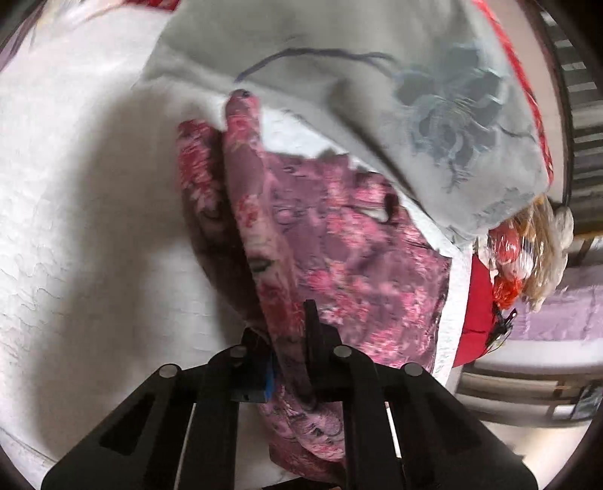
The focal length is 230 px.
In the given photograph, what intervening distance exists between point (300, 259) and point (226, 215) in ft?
0.269

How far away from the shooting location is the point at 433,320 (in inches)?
12.28

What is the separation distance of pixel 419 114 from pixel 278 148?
0.521 ft

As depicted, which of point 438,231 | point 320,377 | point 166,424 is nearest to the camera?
point 166,424

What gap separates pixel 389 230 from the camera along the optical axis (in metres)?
0.253

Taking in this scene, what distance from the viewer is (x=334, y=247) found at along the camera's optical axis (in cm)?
20.2

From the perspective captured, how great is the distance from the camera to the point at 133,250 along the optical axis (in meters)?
0.143

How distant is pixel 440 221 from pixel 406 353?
0.256 m

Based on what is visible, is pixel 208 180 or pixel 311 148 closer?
pixel 208 180

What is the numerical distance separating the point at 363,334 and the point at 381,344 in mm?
38

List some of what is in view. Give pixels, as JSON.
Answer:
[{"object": "plastic bag", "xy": [527, 241]}]

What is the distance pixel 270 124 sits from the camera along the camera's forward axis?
0.213 m

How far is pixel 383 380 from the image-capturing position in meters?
0.067

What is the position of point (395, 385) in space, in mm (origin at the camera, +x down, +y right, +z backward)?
(48, 35, -64)

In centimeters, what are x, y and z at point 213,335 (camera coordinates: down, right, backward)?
(7.1, -6.3, -16.8)

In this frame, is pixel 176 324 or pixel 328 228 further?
pixel 328 228

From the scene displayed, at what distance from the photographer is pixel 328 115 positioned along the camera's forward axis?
0.224 metres

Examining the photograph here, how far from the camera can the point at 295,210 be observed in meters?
0.184
